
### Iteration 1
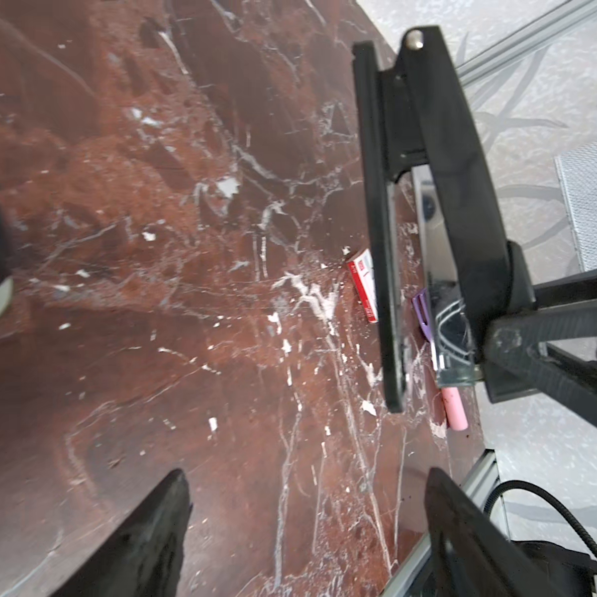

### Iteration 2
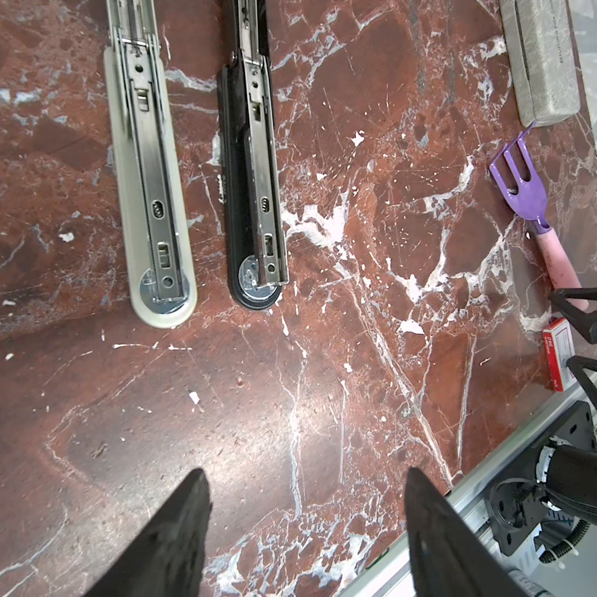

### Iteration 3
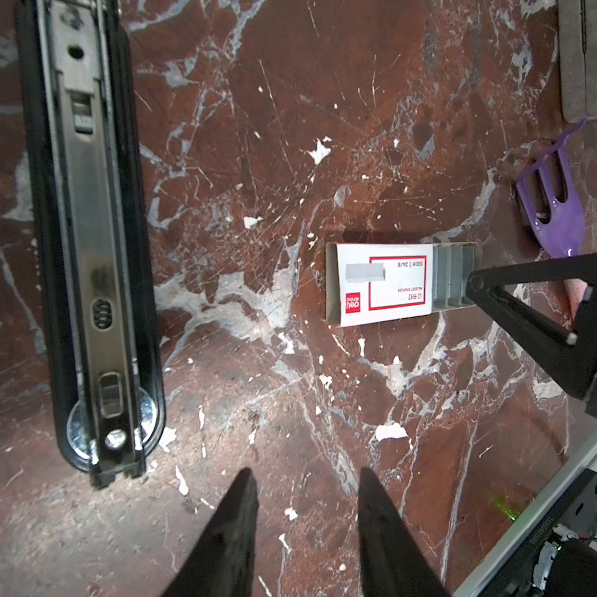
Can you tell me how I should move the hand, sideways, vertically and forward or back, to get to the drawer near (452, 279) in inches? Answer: Travel 3.7 in right, 0.1 in up and 5.1 in forward.
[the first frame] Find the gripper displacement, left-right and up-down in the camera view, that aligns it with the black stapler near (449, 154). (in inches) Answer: Just 2.3 in right and 3.0 in up.
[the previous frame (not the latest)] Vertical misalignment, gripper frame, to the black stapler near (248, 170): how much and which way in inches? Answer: That's 2.3 in up, gripper frame.
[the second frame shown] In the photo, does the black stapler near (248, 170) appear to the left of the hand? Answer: yes
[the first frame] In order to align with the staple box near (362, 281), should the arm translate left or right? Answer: Pretty sure it's right.
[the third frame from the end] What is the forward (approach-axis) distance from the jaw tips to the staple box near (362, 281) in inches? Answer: Approximately 10.7 in.
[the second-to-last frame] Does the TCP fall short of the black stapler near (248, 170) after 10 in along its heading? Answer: no
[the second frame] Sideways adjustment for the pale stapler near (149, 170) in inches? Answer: I'd say 3.2 in left.
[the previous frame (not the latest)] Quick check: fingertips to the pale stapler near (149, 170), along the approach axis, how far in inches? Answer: About 5.2 in, forward only.
